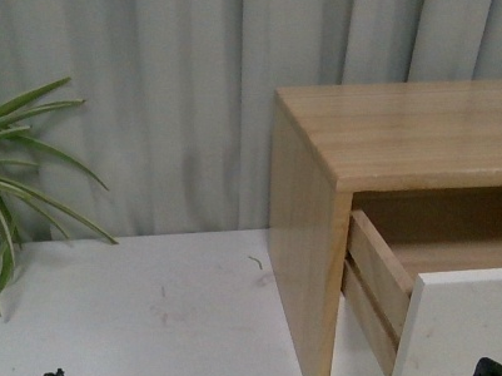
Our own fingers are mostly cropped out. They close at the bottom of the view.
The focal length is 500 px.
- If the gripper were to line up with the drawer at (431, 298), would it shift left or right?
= right
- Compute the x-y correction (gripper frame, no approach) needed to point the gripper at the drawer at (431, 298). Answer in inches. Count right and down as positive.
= 3.8, 2.6
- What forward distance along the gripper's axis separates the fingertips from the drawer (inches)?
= 4.7
